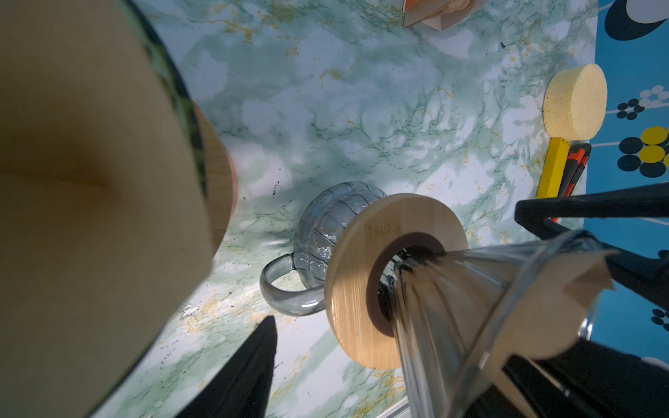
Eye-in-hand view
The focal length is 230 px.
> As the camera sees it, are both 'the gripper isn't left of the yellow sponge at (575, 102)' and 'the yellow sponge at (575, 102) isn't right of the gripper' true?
No.
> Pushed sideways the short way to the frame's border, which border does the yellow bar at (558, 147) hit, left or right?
Right.
